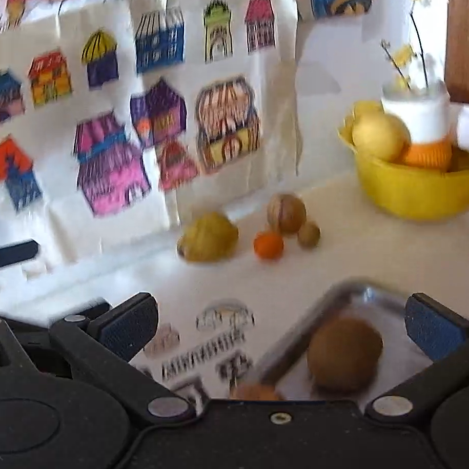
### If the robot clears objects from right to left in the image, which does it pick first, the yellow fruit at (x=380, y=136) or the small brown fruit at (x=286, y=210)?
the yellow fruit

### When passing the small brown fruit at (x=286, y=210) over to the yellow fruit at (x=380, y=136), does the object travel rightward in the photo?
yes

